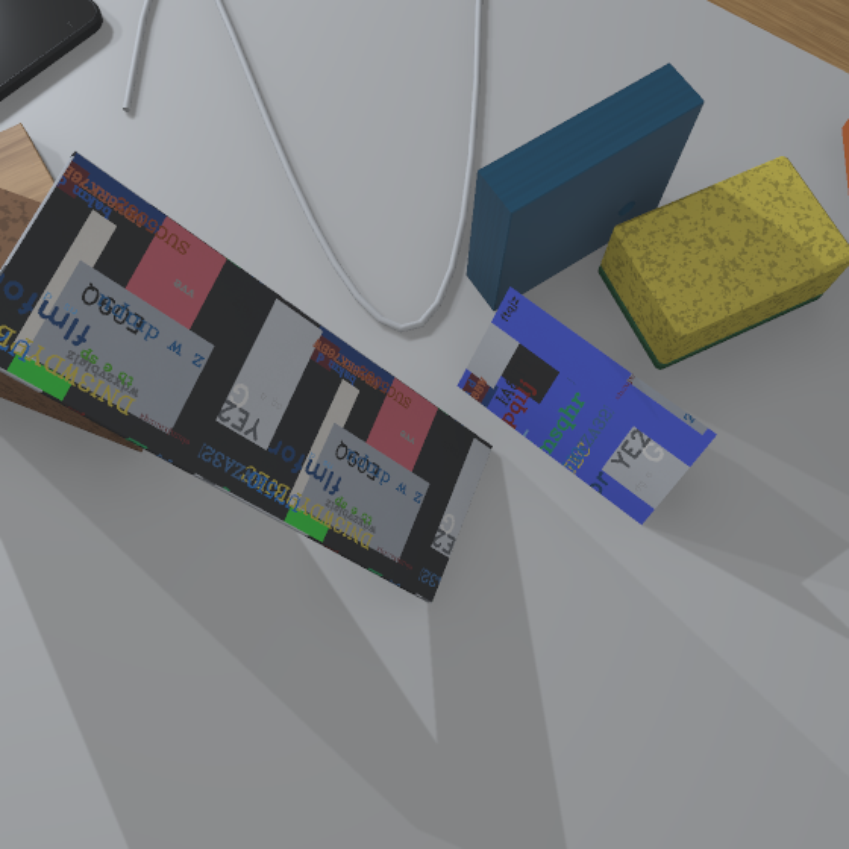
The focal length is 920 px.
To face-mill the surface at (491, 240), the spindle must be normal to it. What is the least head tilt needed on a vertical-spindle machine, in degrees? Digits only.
90
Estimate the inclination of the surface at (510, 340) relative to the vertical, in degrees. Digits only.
33
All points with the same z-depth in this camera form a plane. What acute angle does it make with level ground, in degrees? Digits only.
19
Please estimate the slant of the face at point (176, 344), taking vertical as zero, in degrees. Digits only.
49
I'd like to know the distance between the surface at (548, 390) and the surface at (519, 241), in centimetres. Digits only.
6.4
